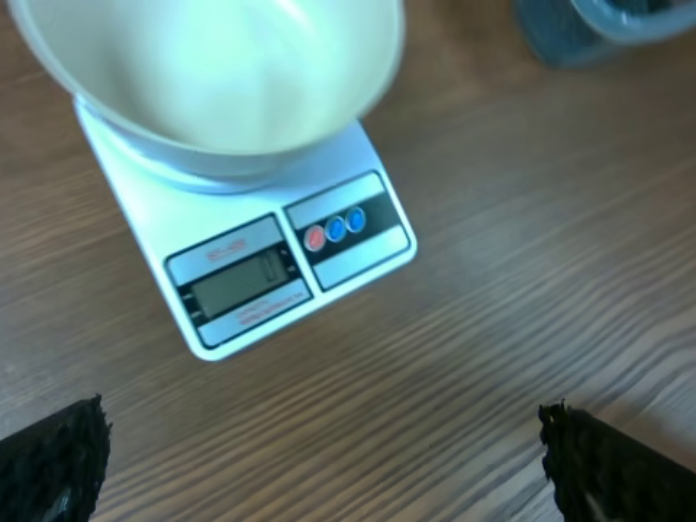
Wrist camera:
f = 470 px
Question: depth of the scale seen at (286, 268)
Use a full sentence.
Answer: The distance from the camera to the scale seen at (286, 268) is 10.6 in.

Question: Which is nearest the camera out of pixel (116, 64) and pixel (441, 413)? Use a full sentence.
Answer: From the camera's viewpoint, the closer of pixel (116, 64) and pixel (441, 413) is pixel (116, 64).

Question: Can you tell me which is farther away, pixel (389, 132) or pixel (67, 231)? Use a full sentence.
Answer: Looking at pixel (389, 132) and pixel (67, 231), the one further back is pixel (389, 132).

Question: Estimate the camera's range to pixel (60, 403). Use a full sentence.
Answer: The range from the camera to pixel (60, 403) is 9.3 in.

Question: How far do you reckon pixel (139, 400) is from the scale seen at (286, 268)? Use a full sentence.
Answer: In the real scene, pixel (139, 400) and the scale seen at (286, 268) are separated by 4.2 in, point to point.

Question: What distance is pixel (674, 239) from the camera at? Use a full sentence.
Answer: Pixel (674, 239) is at a depth of 15.5 in.

